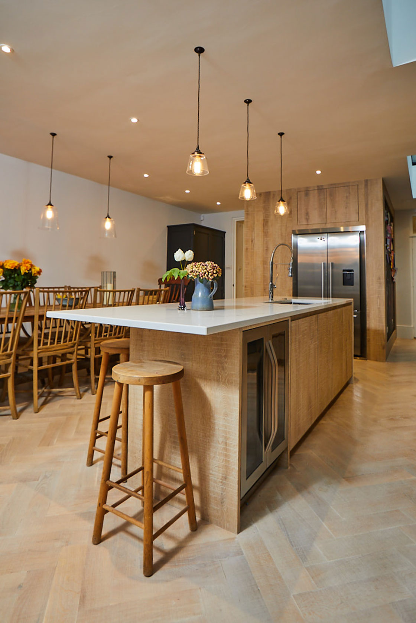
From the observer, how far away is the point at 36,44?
7.73 ft

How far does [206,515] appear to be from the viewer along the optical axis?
1615 millimetres

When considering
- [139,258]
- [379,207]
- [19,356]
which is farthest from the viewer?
[139,258]

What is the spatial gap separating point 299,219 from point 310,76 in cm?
323

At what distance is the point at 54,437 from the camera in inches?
96.1

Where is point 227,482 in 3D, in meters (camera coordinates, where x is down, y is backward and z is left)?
(0.73, -1.54, -0.08)

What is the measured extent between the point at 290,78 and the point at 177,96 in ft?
2.98

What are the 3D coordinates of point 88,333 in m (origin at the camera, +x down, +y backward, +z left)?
(0.21, -3.48, 1.15)

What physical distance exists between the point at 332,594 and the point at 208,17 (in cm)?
283

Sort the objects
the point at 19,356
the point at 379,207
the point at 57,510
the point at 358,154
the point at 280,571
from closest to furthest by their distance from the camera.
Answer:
the point at 280,571, the point at 57,510, the point at 19,356, the point at 358,154, the point at 379,207

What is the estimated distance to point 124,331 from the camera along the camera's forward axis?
391 centimetres

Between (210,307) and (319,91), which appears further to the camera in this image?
(319,91)

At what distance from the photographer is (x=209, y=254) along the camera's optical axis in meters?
7.31

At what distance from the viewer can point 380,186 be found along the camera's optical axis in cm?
521

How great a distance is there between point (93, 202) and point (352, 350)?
4309 mm

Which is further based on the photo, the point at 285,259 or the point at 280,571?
the point at 285,259

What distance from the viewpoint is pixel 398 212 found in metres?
7.54

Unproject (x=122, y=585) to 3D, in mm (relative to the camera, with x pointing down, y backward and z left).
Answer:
(949, -1254, 296)

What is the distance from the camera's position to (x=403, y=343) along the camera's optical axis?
6836 millimetres

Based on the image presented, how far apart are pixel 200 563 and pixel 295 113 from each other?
135 inches

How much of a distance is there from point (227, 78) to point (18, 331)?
251 cm

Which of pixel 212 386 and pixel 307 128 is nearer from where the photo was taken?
pixel 212 386

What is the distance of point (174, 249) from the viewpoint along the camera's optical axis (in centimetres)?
701
